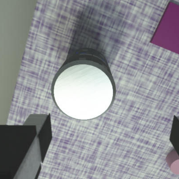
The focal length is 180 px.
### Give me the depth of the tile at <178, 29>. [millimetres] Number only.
274

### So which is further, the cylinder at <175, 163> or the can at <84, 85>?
cylinder

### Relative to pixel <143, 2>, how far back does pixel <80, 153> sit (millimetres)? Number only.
97

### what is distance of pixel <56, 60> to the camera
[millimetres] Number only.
302

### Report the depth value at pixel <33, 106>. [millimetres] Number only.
332

